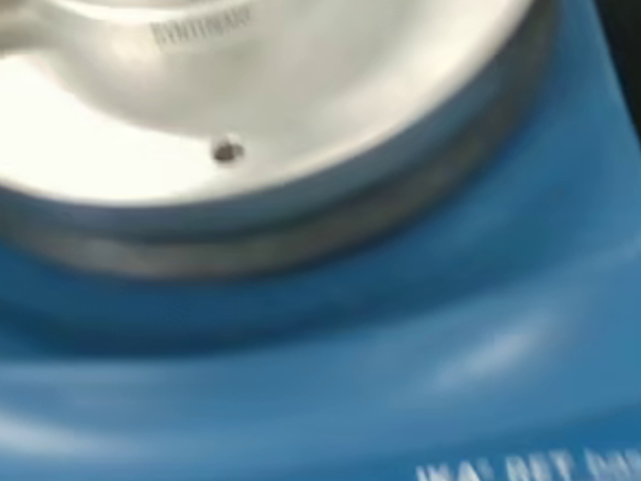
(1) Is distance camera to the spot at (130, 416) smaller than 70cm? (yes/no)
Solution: yes
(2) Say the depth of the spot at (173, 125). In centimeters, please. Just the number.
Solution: 27.2
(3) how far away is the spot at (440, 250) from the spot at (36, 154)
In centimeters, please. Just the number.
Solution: 9.0
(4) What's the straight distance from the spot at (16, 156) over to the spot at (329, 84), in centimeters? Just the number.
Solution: 6.6
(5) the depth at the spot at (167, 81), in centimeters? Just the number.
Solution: 26.6
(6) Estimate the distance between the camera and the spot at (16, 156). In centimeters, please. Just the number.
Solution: 27.3
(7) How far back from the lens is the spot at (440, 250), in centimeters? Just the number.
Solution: 29.6
